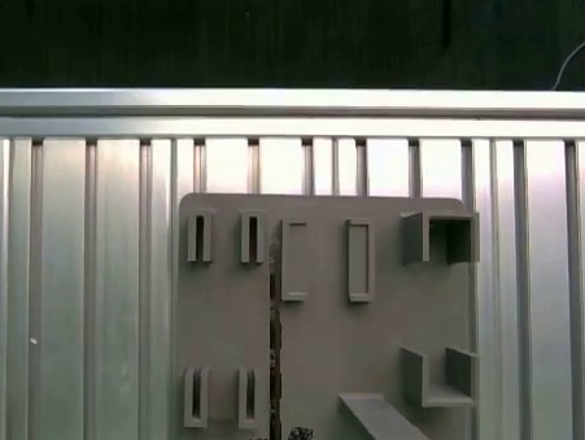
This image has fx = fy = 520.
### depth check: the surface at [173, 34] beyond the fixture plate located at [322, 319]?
yes

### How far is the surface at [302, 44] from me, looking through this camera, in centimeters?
121.1 cm

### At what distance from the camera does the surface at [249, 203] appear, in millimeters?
367 mm

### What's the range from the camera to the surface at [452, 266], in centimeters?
38.1 cm

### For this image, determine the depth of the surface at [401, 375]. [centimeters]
36.7 cm

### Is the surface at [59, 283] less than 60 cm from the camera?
yes

